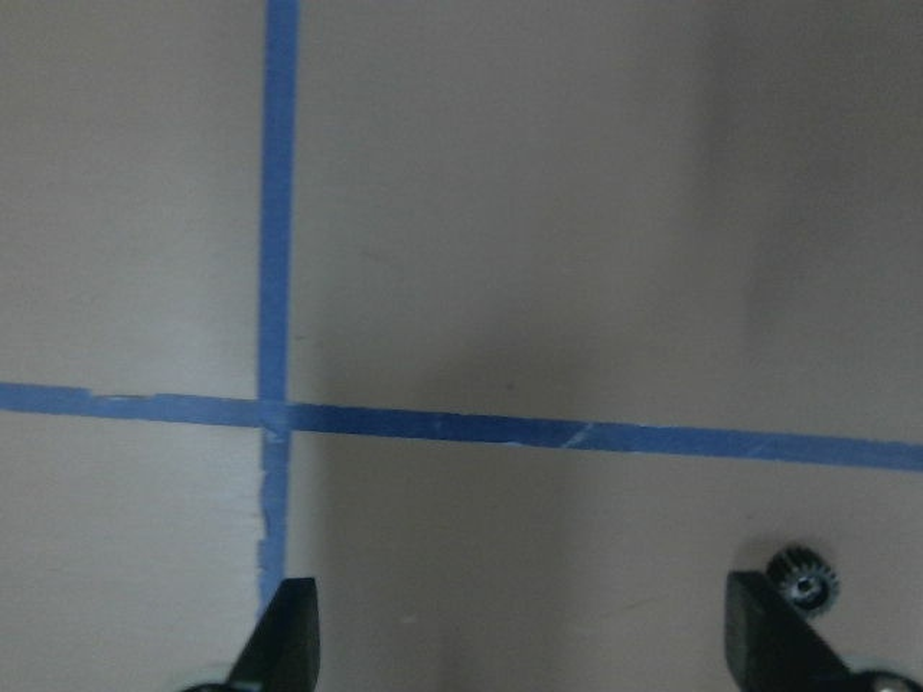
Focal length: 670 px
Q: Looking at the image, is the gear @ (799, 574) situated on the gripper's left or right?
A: The gear @ (799, 574)? right.
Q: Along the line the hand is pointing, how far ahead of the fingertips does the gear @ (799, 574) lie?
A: Close to 5.4 centimetres.
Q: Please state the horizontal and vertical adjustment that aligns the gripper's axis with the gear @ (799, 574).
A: The gripper should go 9.6 centimetres right and 2.2 centimetres down.
